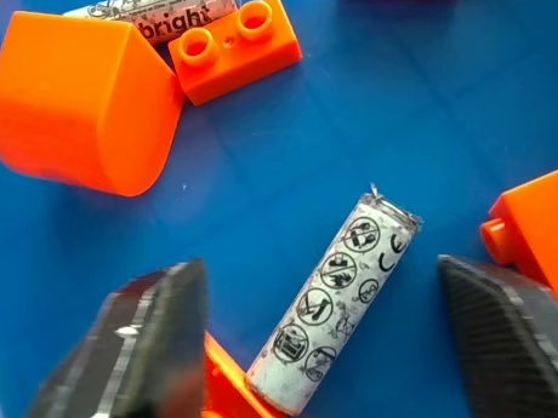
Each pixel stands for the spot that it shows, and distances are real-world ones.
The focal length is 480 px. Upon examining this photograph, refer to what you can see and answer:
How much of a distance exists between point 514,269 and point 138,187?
0.277 ft

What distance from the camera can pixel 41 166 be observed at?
0.106 metres

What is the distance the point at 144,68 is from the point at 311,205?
0.162 ft

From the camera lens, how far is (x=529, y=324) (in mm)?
70

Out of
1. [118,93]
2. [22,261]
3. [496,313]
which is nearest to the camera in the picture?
[496,313]

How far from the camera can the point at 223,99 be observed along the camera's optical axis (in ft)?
0.413

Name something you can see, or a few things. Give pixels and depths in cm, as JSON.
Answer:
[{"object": "battery", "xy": [332, 304], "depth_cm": 9.6}]

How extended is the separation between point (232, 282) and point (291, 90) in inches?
2.01

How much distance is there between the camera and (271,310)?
110 millimetres

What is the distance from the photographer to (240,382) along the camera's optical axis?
96 millimetres

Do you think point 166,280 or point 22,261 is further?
point 22,261

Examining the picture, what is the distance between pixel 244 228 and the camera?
11.6 cm

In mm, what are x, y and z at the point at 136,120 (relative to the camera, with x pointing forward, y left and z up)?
(108, 32, 20)

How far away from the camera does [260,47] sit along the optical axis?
118 millimetres

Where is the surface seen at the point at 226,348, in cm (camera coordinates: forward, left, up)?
(11.0, 1.2, -3.2)

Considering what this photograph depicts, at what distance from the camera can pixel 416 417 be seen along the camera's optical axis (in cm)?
9.7

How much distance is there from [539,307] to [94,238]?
101mm

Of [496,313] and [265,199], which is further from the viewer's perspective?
[265,199]
